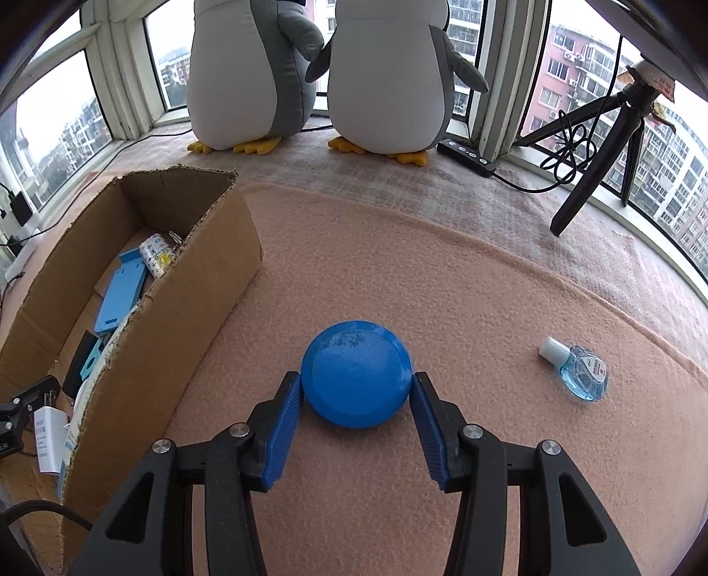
the spot at 365,508 observed depth: 10 cm
the spot at 307,103 to the spot at 232,157 dist: 11 cm
closer one (the spot at 232,157, the spot at 418,292): The spot at 418,292
the spot at 382,129 range from camera: 22 cm
